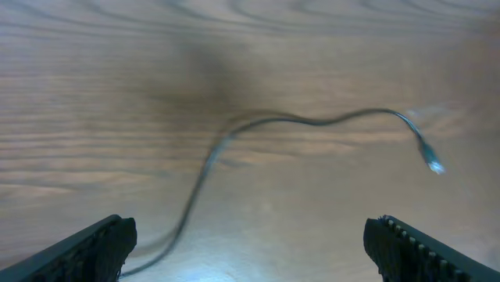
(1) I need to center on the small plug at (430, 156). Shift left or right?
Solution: right
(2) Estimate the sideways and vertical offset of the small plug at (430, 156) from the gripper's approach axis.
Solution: 280 mm to the right, 123 mm down
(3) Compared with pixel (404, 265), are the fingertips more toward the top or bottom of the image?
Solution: top
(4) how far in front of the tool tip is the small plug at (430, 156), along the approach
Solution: 275 mm
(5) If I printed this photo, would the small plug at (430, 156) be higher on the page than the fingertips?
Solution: yes
